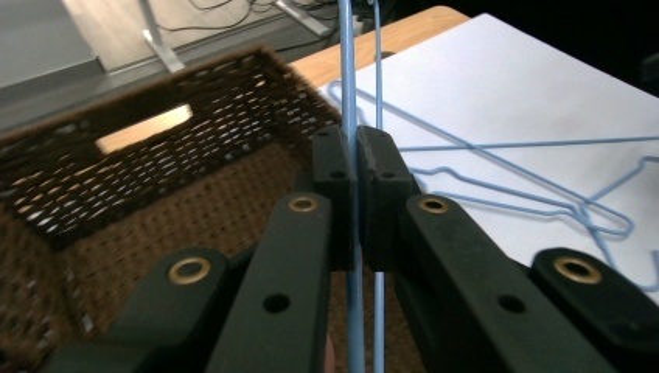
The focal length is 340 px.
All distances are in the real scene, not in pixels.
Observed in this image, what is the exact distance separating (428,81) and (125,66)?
4.979 feet

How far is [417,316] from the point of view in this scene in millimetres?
75

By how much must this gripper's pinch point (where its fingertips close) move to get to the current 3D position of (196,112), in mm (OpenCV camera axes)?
(-136, -68, 224)

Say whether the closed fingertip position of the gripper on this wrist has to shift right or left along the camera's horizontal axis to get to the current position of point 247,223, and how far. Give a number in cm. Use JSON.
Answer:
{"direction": "left", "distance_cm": 8.7}

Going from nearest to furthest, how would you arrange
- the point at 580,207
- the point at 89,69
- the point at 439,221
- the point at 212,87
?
1. the point at 439,221
2. the point at 212,87
3. the point at 580,207
4. the point at 89,69

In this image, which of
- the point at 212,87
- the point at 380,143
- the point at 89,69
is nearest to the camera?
the point at 380,143

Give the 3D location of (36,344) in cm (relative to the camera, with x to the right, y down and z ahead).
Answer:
(-18.8, 10.1, 21.5)

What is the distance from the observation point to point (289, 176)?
1.240 feet

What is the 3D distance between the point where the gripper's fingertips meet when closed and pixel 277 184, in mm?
271

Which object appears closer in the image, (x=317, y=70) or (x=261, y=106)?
(x=261, y=106)

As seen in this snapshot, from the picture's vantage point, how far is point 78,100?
1.377 metres

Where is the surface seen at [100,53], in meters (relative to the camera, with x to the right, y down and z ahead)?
(-1.066, -0.620, 1.555)

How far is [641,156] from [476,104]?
21.5 centimetres

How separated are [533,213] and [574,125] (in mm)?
190

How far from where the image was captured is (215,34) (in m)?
1.774

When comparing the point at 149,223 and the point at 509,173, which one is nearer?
the point at 149,223

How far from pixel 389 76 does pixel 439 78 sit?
3.04 inches

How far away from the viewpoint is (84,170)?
0.967 feet

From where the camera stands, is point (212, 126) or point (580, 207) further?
point (580, 207)

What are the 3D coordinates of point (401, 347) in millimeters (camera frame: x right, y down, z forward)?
(59, 132, 276)

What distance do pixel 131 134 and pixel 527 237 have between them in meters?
0.469

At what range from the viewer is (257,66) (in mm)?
341

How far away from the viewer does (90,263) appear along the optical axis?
305 millimetres

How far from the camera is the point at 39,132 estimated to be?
0.834 ft

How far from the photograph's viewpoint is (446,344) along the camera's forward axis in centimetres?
6.2

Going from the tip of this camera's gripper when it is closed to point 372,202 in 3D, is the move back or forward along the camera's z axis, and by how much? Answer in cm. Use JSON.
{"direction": "back", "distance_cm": 2.1}

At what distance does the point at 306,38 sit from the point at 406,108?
1530mm
